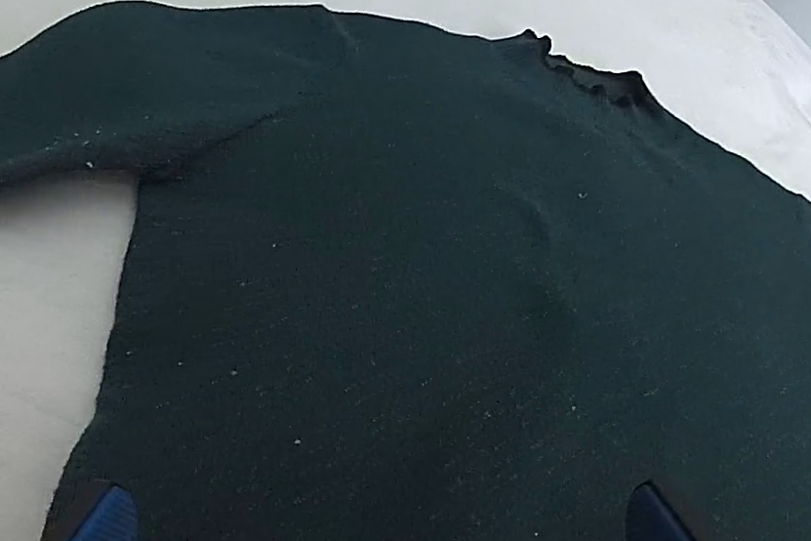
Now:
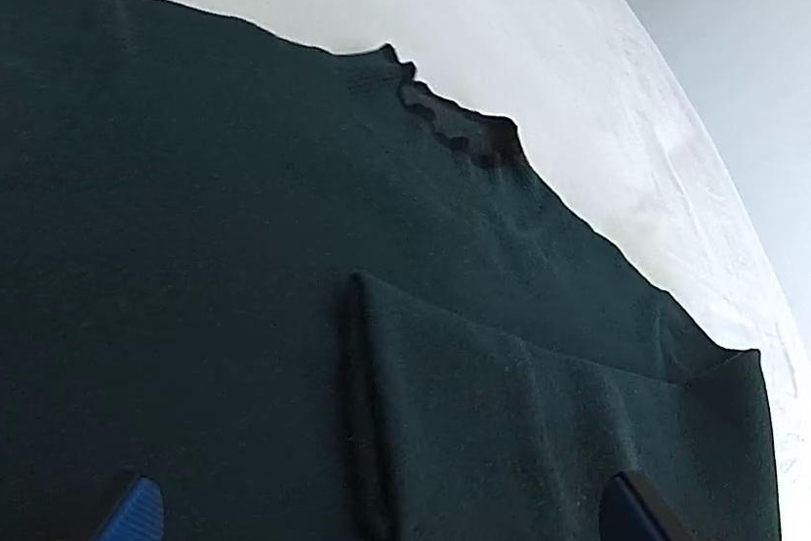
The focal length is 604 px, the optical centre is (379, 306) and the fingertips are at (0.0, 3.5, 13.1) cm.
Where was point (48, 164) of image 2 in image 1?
[315, 100]
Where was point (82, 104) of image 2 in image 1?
[330, 70]
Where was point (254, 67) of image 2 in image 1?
[435, 49]
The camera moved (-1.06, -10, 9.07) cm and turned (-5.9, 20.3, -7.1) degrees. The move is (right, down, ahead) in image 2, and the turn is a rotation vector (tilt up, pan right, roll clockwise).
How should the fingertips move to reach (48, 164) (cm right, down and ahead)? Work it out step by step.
Same point in image 1: (315, 100)
Lens distortion: significant, but it mostly cancels in the depth
Corrected for the turn = (315, 100) rotated by (5.9, -20.3, 7.1) degrees = (108, -21)
Disparity in y = -21 − 164 = -185 px
Pixels from centre = -21 − 306 = -327 px
Depth = (focal length × move down − pixels from centre × move ahead) / disparity = (604 × (-10) − (-327) × 9.07) / (-185) = (-6040 − (-2965.89)) / (-185) = -3074.11 / (-185) = 16.6 cm
Right of the camera ≈ -10.4 cm
Down from the camera ≈ -4.5 cm
From the fingertips = (right, down, depth) − fingertips = (-10.4, -4.5, 16.6) − (0.0, 3.5, 13.1) = (-10.4, -8.0, 3.5) cm
Between the fingers? no
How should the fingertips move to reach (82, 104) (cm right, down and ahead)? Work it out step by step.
Same point in image 1: (330, 70)
Lens distortion: significant, but it mostly cancels in the depth
Corrected for the turn = (330, 70) rotated by (5.9, -20.3, 7.1) degrees = (130, -51)
Disparity in y = -51 − 104 = -155 px
Pixels from centre = -51 − 306 = -357 px
Depth = (focal length × move down − pixels from centre × move ahead) / disparity = (604 × (-10) − (-357) × 9.07) / (-155) = (-6040 − (-3237.99)) / (-155) = -2802.01 / (-155) = 18.1 cm
Right of the camera ≈ -10.2 cm
Down from the camera ≈ -6.9 cm
From the fingertips = (right, down, depth) − fingertips = (-10.2, -6.9, 18.1) − (0.0, 3.5, 13.1) = (-10.2, -10.4, 5.0) cm
Between the fingers? no
